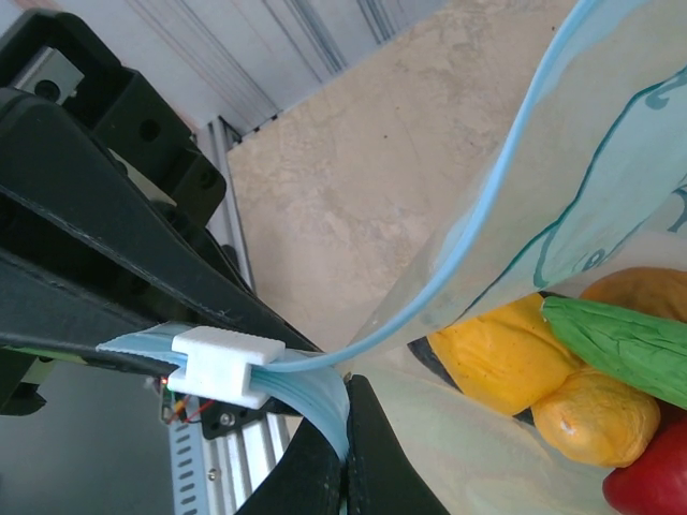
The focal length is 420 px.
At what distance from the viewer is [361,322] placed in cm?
37.8

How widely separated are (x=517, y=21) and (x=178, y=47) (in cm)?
38.2

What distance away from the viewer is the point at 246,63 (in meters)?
0.543

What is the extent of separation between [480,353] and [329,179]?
28.9cm

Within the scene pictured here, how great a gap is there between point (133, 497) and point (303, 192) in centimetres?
35.8

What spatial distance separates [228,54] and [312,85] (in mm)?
123

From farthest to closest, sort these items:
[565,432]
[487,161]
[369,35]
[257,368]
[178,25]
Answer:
[369,35] → [178,25] → [487,161] → [565,432] → [257,368]

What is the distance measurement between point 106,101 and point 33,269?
2.20 inches

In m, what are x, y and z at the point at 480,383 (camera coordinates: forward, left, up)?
(0.218, -0.072, -0.067)

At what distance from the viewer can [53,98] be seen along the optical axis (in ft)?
0.352

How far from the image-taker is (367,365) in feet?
1.180

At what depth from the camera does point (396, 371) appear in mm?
348

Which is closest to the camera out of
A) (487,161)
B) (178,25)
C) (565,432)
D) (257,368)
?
(257,368)

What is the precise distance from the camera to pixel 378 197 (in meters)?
0.419

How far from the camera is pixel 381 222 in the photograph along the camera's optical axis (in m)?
0.407

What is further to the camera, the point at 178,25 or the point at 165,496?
the point at 178,25

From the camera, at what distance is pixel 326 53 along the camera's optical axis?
1.840ft

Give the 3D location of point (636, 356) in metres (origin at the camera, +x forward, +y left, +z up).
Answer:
(0.179, -0.126, -0.044)

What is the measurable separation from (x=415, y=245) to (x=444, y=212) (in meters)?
0.039

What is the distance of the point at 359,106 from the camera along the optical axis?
47.7cm

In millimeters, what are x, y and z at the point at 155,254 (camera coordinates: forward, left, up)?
(84, 37, 0)

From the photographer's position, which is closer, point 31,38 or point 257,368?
point 257,368

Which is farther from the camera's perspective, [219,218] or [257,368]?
[219,218]
